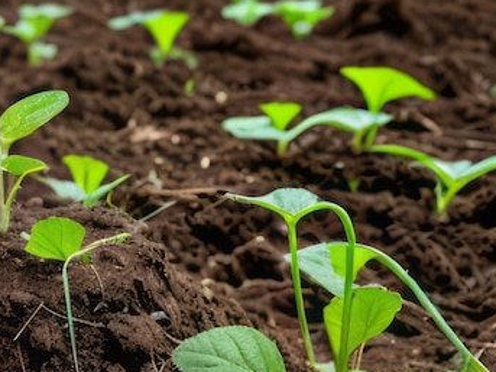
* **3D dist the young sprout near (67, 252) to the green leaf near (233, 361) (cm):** 8.5
